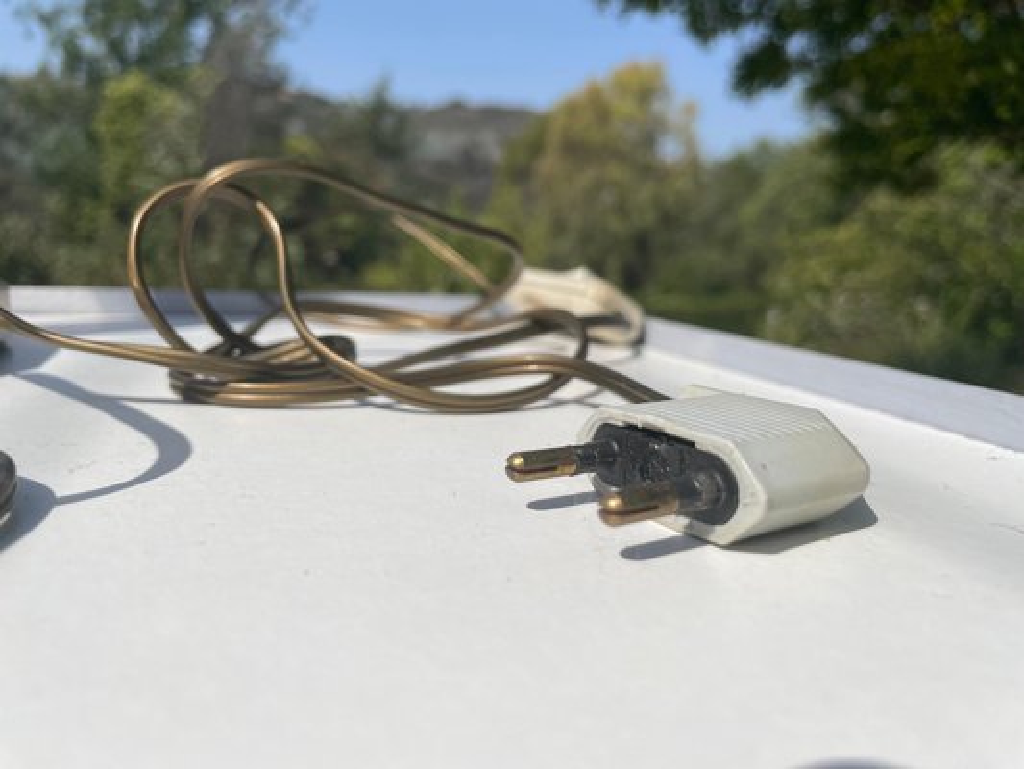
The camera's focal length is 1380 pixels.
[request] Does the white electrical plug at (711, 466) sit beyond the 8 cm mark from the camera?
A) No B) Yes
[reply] B
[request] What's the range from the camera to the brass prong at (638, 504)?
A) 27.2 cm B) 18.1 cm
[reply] B
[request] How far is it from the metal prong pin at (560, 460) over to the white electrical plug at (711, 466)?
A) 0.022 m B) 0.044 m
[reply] A
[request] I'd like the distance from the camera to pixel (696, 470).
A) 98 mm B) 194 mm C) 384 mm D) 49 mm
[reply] B
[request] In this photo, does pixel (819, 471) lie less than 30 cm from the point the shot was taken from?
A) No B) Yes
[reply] B
